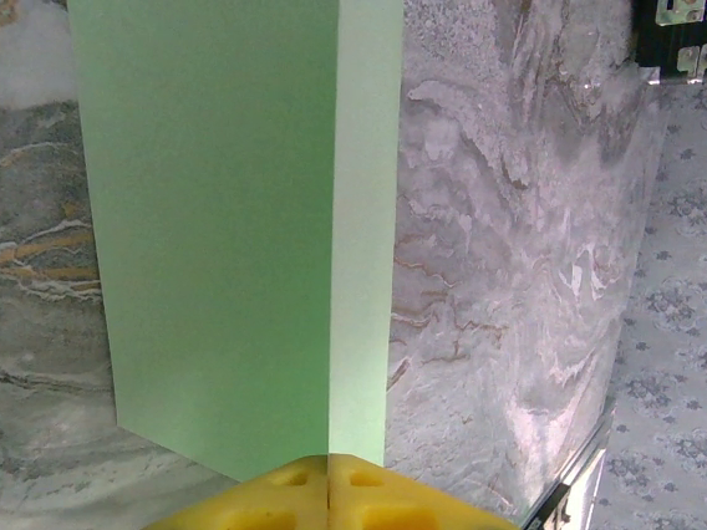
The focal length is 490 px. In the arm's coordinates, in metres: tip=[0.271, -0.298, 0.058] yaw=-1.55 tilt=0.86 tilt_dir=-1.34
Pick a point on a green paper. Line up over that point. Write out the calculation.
Green paper: pixel (242, 117)
Going straight down, the gripper lands at: (192, 408)
Gap right in the image ≈ -0.010 m (measured parallel to the ground, though from here the point appears right of the landing spot)
Gap up in the image ≈ 0.065 m
Image right, in the arm's axes = (cos(yaw), sin(yaw)) = (cos(-1.55), sin(-1.55)) = (0.021, -1.000)
Image up, in the arm's axes = (-sin(yaw), cos(yaw)) = (1.000, 0.021)
Move = gap right × image right + gap up × image up = -0.010 × (0.021, -1.000) + 0.065 × (1.000, 0.021) = (0.065, 0.011) m
Target = tip + move = (0.271, -0.298) + (0.065, 0.011) = (0.336, -0.287) m
Distance to move = √(0.065² + 0.011²) = 0.066 m
Already lined up (within 0.02 m)? 0.066 ≥ 0.02, so no
